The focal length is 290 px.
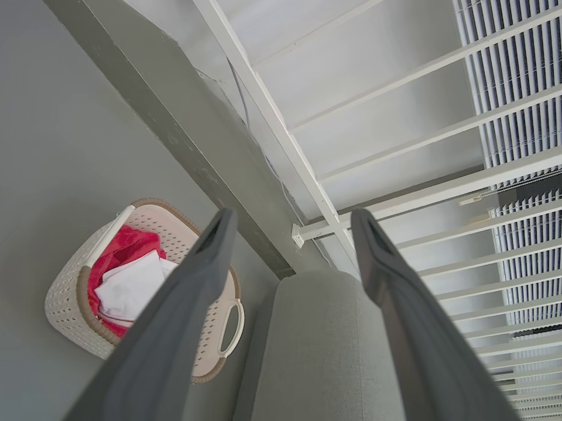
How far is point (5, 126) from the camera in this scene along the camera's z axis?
42.5 cm

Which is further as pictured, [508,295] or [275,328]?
[508,295]

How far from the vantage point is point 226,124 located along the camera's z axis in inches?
35.56

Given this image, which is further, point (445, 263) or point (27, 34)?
point (445, 263)

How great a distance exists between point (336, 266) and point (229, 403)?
878 millimetres

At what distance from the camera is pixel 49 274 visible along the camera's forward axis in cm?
42.6

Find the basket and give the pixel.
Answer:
[65, 303]

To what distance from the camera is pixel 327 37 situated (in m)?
0.860

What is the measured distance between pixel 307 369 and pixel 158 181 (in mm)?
526

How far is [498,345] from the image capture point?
4.466ft

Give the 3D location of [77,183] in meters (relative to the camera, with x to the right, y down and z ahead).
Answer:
(-0.365, -0.048, 0.504)

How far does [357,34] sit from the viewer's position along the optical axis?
848mm

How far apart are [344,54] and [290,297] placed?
76.1 cm

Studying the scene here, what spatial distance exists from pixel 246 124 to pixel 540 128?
904mm

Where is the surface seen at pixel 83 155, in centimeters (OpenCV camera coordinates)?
(-37.3, -10.5, 52.8)

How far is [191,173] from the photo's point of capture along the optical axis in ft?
2.526

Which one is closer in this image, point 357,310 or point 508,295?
point 357,310

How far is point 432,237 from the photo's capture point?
3.356 feet
